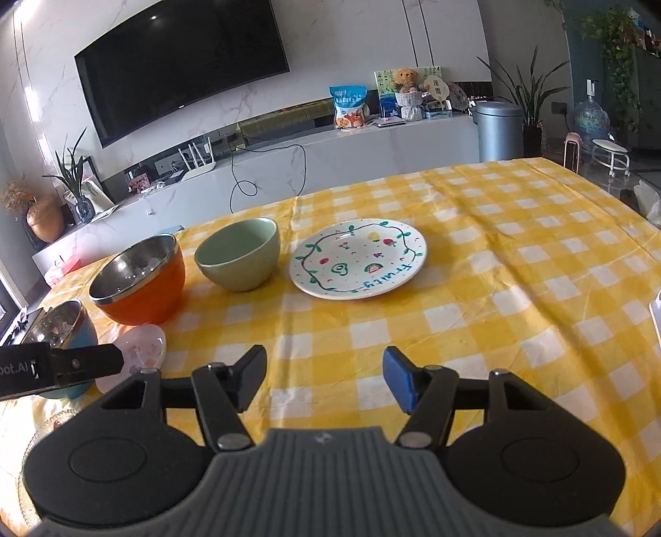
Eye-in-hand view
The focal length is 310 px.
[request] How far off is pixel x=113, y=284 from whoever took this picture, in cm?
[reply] 30.5 cm.
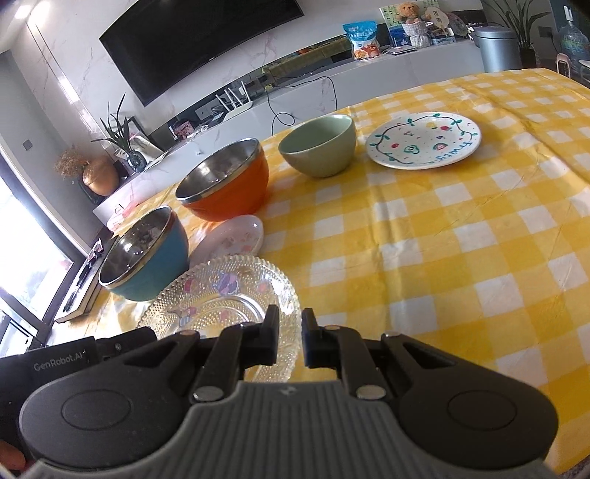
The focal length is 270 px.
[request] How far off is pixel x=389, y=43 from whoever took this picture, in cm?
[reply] 119.0 cm.
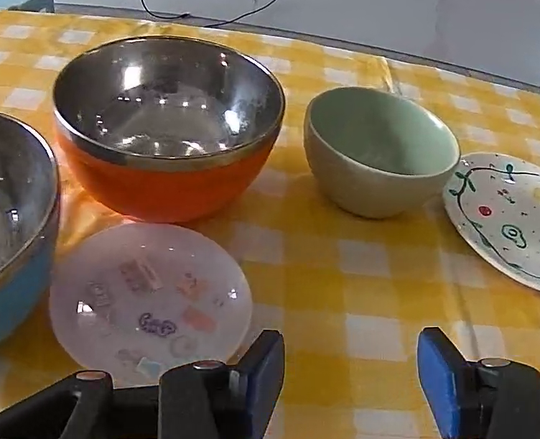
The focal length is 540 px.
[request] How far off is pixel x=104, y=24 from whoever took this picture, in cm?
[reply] 45.4 cm.
